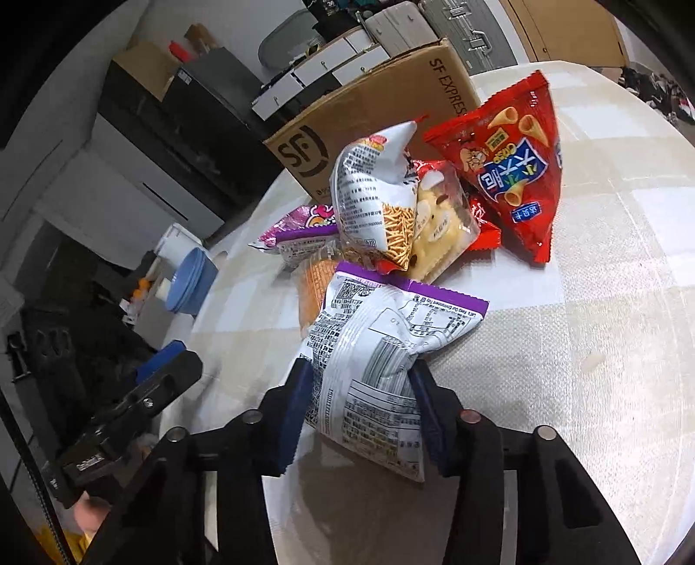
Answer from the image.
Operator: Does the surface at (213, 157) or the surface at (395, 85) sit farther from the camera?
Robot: The surface at (213, 157) is the more distant one.
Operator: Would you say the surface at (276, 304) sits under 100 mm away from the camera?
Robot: no
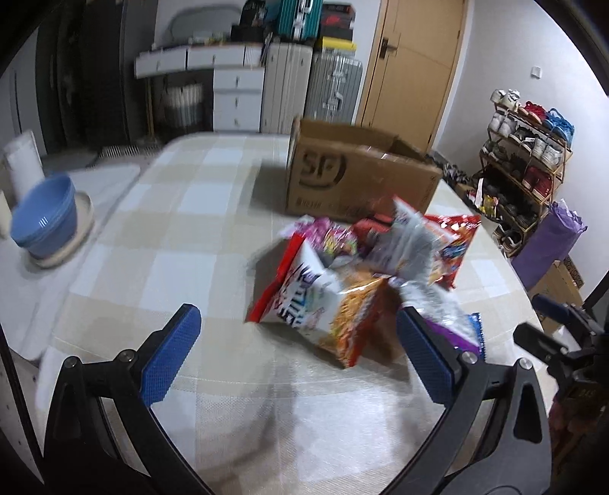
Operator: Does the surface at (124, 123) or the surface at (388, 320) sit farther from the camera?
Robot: The surface at (124, 123) is the more distant one.
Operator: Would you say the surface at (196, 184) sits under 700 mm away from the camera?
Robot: yes
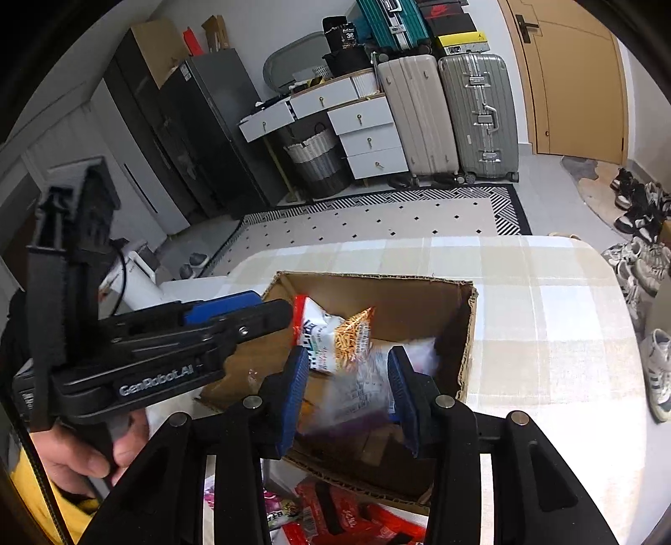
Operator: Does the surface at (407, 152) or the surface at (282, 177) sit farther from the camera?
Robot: The surface at (282, 177) is the more distant one.
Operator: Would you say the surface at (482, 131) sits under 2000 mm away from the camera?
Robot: yes
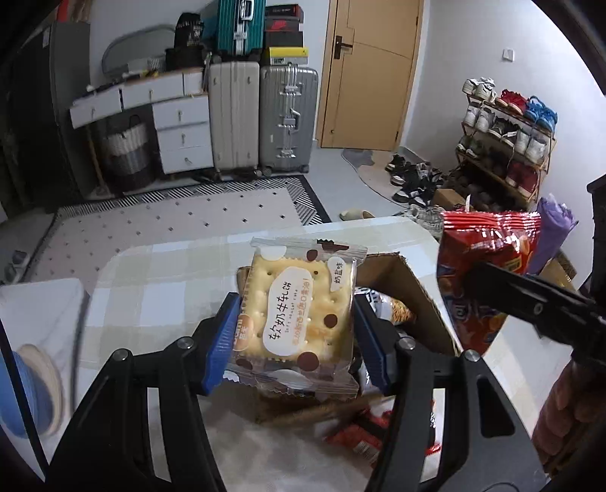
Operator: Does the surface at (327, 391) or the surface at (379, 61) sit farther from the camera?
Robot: The surface at (379, 61) is the more distant one.
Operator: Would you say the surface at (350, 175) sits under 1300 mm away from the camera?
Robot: no
